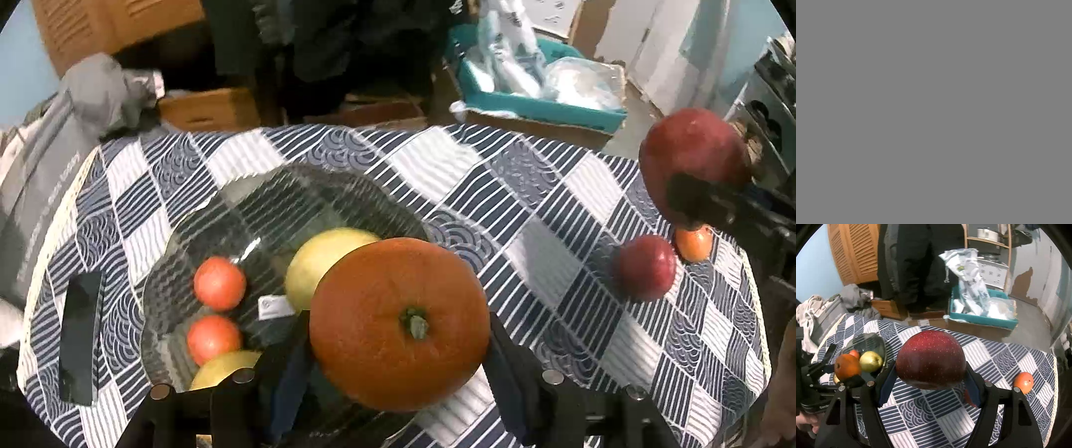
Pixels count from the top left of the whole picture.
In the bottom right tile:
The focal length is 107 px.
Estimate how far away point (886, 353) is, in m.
0.265
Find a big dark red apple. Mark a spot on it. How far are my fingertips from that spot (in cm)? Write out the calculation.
Where the fingertips would meet: pixel (930, 364), depth ≈ 12.9 cm
Big dark red apple: pixel (930, 358), depth ≈ 7.9 cm
Forward = object depth - fingertip depth = 7.9 - 12.9 = -5.0 cm
Right of the fingertips ≈ 0.0 cm
Down from the fingertips ≈ -1.9 cm
Distance = √(forward² + right² + down²) = √((-5.0)² + 0.0² + (-1.9)²) = 5.3 cm
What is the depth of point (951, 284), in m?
0.531
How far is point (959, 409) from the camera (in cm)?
20.9
